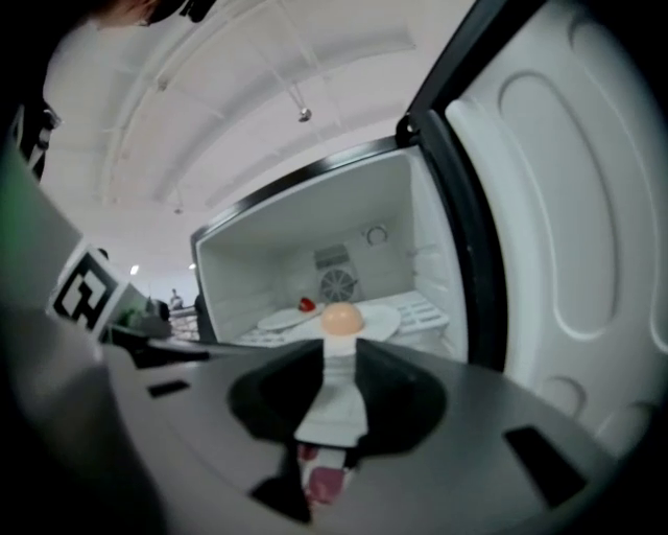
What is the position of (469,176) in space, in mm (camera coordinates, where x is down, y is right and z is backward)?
(-57, 86, -76)

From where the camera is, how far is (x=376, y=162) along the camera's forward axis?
151 millimetres

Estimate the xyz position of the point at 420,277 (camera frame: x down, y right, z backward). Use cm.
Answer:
(2.3, 14.4, -25.5)

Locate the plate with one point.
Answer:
(381, 322)

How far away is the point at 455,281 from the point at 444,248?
35 millimetres

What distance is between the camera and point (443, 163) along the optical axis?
0.304 feet

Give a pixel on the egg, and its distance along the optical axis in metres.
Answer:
[341,320], 0.175 metres

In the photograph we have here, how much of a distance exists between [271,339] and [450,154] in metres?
0.317

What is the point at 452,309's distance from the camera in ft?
0.481

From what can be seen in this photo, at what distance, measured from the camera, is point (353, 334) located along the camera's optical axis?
0.567 feet

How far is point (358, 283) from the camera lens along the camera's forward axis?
36.6 centimetres

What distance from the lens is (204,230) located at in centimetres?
22.0

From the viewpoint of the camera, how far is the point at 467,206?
3.39 inches

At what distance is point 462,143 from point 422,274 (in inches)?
7.91

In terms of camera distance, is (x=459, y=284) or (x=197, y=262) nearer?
(x=459, y=284)

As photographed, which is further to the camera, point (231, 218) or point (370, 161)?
point (231, 218)

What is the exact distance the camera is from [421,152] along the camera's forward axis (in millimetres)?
133

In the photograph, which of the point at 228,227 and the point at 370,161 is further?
the point at 228,227

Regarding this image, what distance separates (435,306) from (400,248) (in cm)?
16.6
